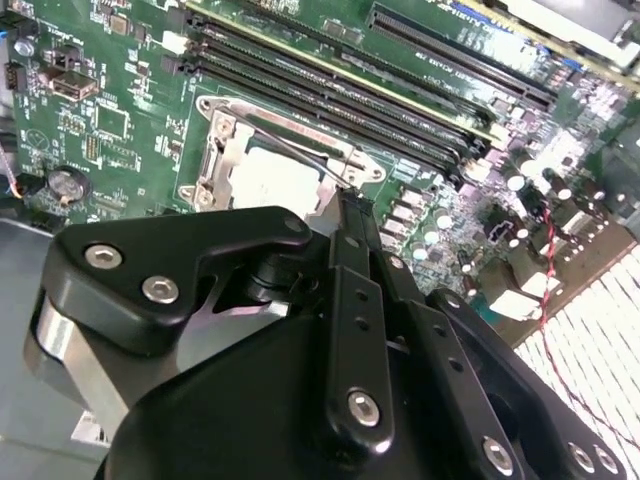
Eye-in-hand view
Q1. What is the distance between the cpu cover @ (224, 151) and pixel (540, 304), measured point to point?
A: 12.5 cm
B: 29.6 cm
C: 19.2 cm
A1. C

Q2. What's the depth of pixel (540, 304) in this frame?
A: 38.2 cm
B: 22.0 cm
C: 115.1 cm
D: 66.3 cm
A2. B

Q3. the depth at the cpu cover @ (224, 151)?
A: 20.5 cm
B: 28.7 cm
A3. A

Q4. Estimate the distance that separates pixel (25, 427) and pixel (354, 359).
A: 5.3 cm
B: 33.4 cm
C: 9.8 cm
D: 18.1 cm
A4. D

Q5. Distance of pixel (354, 359) from the lens?
A: 5.1 cm
B: 7.3 cm
A5. B

